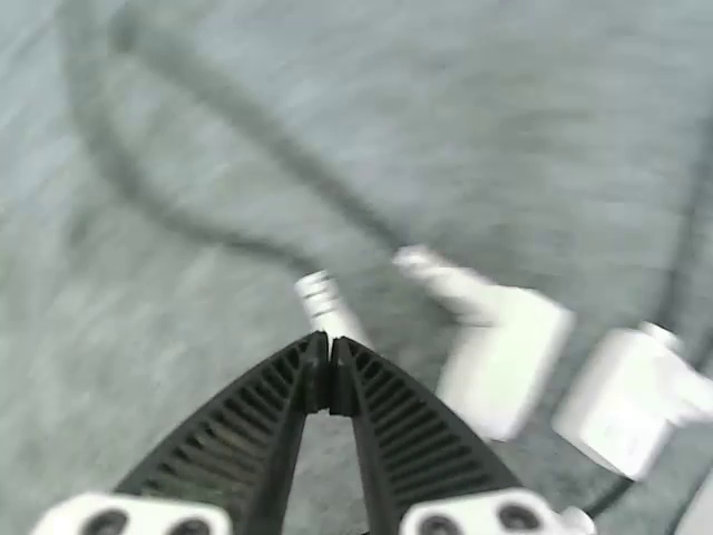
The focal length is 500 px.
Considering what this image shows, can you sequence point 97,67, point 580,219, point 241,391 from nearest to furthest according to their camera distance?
point 241,391 < point 97,67 < point 580,219

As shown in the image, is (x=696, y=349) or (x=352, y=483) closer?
(x=352, y=483)

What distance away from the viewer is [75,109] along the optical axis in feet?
0.58

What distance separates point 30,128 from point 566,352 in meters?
0.21

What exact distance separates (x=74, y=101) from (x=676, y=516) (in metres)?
0.28

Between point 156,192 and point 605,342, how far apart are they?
0.19 m

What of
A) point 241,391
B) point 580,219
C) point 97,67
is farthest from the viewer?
point 580,219

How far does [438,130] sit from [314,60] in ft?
0.18

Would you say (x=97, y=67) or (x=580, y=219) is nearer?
(x=97, y=67)

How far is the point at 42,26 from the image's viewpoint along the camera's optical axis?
0.571 ft

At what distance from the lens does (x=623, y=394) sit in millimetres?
192

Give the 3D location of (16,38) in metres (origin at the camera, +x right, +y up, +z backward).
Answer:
(-0.114, 0.076, -0.172)

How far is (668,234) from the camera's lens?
8.74 inches

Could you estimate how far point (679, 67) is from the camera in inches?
9.26

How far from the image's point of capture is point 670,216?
223mm

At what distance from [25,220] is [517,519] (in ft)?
0.56

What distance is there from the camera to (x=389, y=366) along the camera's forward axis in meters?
0.11

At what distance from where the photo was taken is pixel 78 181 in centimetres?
17.4

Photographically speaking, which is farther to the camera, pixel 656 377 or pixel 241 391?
pixel 656 377

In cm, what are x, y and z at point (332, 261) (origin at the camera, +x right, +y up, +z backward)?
(-0.7, 0.0, -18.8)

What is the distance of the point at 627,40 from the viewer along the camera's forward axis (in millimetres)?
232

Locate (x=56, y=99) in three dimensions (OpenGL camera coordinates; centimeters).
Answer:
(-10.1, 5.6, -17.4)

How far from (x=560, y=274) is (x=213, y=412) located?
156mm
